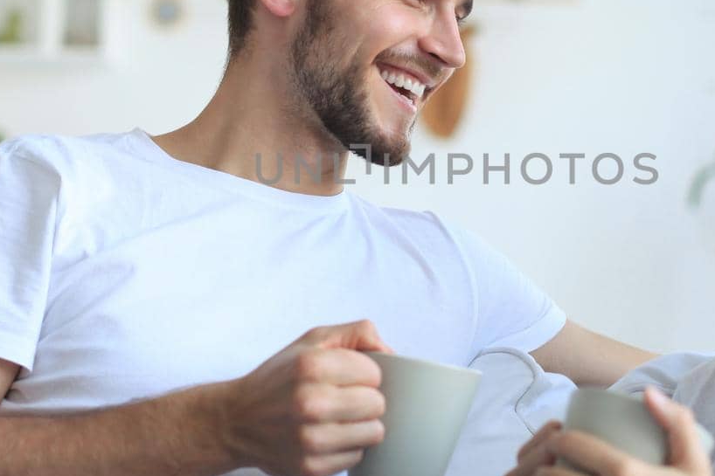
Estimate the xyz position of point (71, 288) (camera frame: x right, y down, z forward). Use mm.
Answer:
(-313, 55, 1353)

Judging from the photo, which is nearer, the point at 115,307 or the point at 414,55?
the point at 115,307

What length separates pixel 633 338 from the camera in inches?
134

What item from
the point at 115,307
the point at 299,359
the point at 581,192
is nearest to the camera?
the point at 299,359

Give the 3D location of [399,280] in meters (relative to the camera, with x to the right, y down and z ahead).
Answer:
(0.05, 0.05, 1.46)

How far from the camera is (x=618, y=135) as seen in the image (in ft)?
11.2

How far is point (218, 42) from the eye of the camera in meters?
3.60

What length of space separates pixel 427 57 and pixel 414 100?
71 mm

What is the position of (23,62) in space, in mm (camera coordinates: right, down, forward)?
(-993, -526, 3632)

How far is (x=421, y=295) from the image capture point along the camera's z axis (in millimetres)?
1463

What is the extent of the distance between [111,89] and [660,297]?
174cm

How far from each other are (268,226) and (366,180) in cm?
202

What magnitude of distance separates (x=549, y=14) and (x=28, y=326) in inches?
97.1

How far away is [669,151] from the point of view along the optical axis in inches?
134

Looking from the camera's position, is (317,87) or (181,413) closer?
(181,413)

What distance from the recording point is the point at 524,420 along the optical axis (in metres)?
1.34

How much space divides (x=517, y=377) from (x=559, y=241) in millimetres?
2091

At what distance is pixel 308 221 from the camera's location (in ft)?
4.85

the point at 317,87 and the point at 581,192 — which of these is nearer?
the point at 317,87

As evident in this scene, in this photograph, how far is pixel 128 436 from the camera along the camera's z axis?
1.17 meters

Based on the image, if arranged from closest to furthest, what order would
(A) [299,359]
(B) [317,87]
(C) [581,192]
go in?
1. (A) [299,359]
2. (B) [317,87]
3. (C) [581,192]

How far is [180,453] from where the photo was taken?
1164 mm

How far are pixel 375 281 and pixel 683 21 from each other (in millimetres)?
2270
